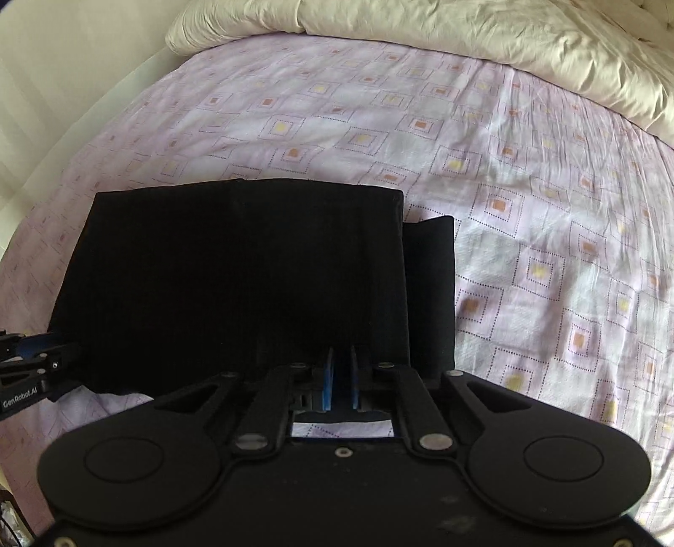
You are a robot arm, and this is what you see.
foreground pick, point [319, 223] vs point [436, 19]: point [319, 223]
depth to the cream duvet seen at [463, 38] (cm): 30.8
point [211, 256] → the cream duvet seen at [463, 38] length (cm): 41.4
foreground pick, point [547, 378] vs point [193, 233]: point [547, 378]
measured distance point [547, 378] to point [193, 233] (cm): 26.3
point [391, 103] range from camera (cm): 29.6
